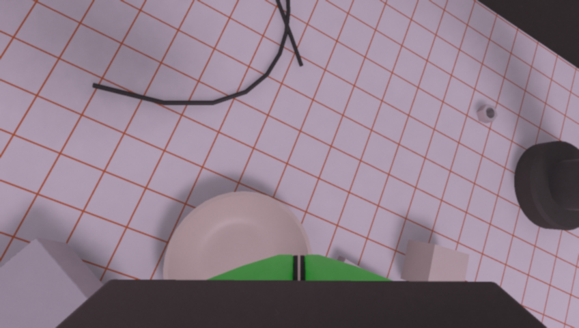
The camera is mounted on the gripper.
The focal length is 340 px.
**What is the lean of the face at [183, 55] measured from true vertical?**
90°

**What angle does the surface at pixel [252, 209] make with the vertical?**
51°

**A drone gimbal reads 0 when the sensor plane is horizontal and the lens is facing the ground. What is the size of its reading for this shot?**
18°

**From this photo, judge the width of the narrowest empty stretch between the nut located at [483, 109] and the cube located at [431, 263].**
5.3 in

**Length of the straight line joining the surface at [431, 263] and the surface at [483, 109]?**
6.5 in

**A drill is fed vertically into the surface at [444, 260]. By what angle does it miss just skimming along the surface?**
90°

